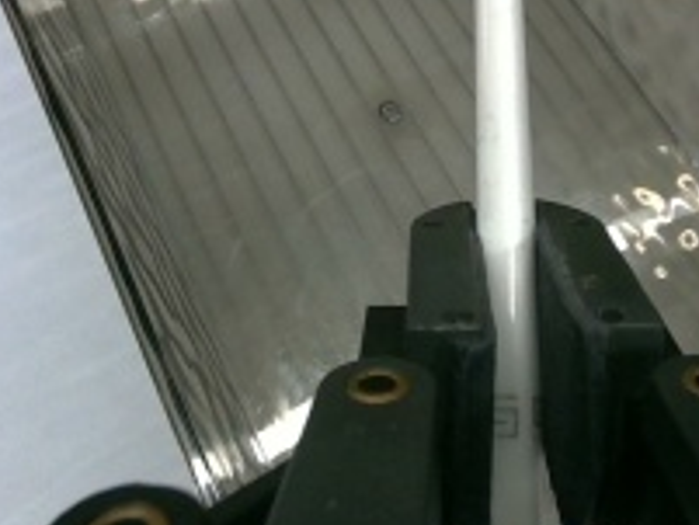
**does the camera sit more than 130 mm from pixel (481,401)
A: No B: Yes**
A

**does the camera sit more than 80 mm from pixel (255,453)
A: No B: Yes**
B

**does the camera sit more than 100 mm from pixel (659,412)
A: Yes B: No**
B

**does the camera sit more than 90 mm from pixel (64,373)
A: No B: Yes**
B

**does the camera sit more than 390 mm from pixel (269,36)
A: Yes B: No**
B

